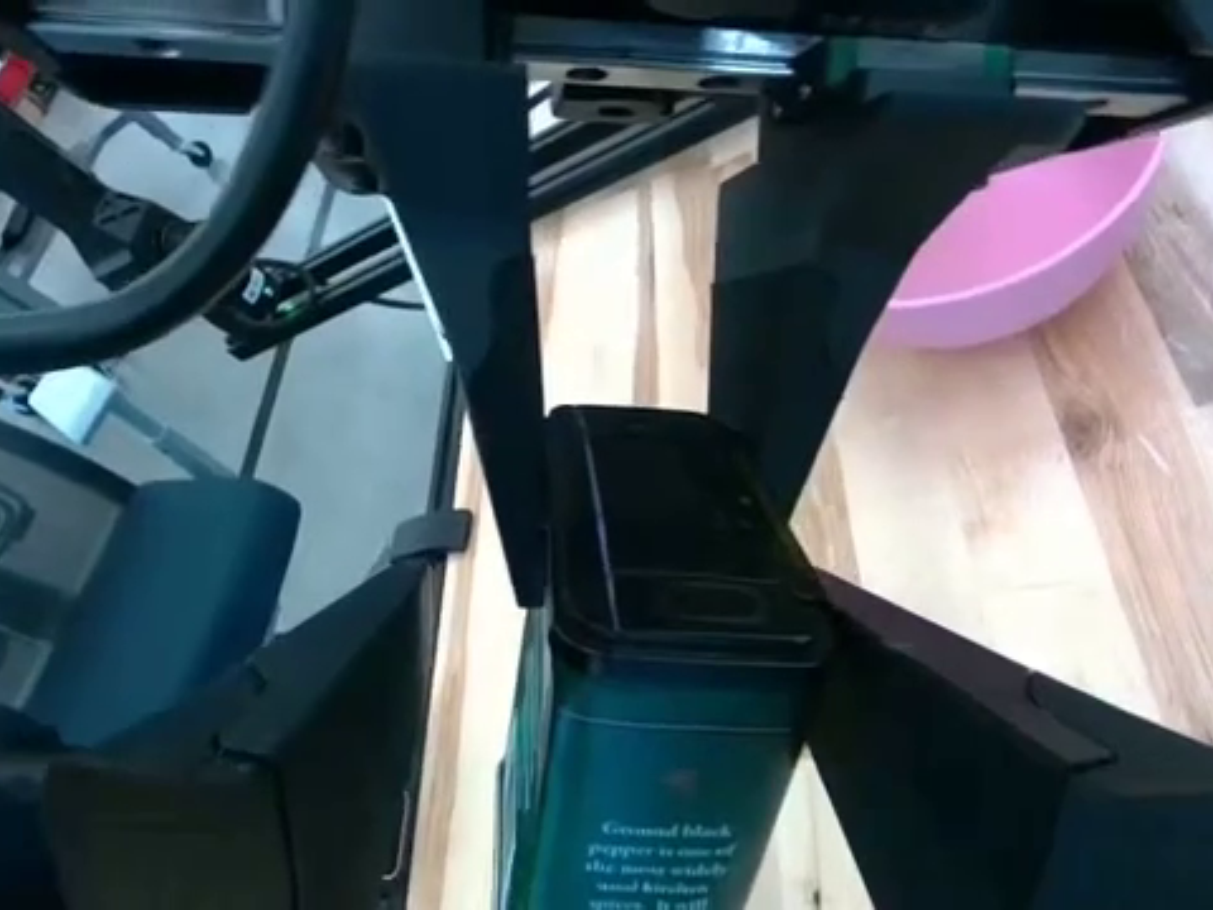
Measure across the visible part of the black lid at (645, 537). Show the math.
Actual span: about 2.9 cm
Opposite edges: (554, 537), (792, 537)
Span in pixels = 792 - 554 = 238 px
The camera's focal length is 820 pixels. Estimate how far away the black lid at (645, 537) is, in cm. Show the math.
Distance = focal length * actual span / span in pixels = 820 * 2.9 / 238 = 10.0 cm
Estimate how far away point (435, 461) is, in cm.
54.3
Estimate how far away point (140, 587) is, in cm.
126.1
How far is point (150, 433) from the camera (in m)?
1.312
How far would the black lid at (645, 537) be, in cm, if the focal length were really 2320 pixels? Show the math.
Distance = focal length * actual span / span in pixels = 2320 * 2.9 / 238 = 28.3 cm
